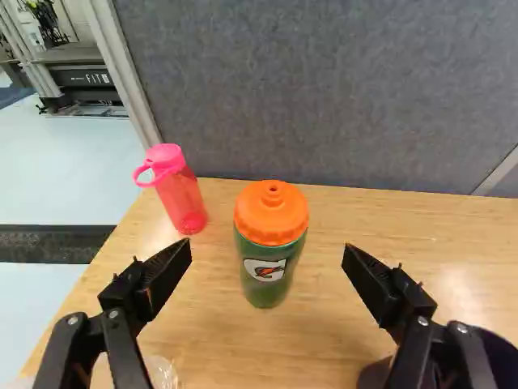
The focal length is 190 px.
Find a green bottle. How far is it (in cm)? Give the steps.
Pixel: (270, 212)
Edges: (236, 243), (303, 243)
Apparent size = 303 - 236 = 67 px
Real size ~ 6.2 cm
Distance from the camera = focal length * real size / apparent size = 190 * 6.2 / 67 = 17.6 cm
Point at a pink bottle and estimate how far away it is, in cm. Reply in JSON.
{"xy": [175, 182], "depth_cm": 29.5}
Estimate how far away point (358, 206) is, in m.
0.45
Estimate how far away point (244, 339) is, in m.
0.27
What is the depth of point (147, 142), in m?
0.44
